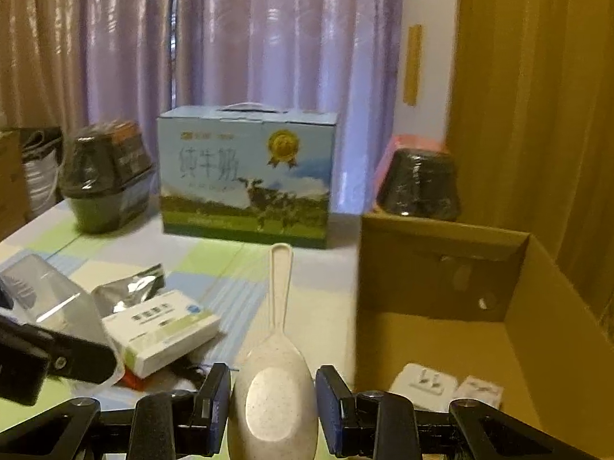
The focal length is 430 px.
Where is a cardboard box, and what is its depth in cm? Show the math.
Position in the image: (246, 171)
Edges: (159, 164), (331, 180)
Apparent size = √((331 − 159)² + (180 − 164)²) = 173 px
Real size ≈ 27.2 cm
Distance from the camera = focal length × real size / apparent size = 430 × 27.2 / 173 = 67.6 cm
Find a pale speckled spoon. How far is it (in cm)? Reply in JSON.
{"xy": [272, 436], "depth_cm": 12.0}
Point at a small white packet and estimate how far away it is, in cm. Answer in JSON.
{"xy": [482, 386], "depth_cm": 36.2}
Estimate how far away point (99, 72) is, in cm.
152.6
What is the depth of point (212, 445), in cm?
9.9
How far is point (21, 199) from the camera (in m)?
1.423
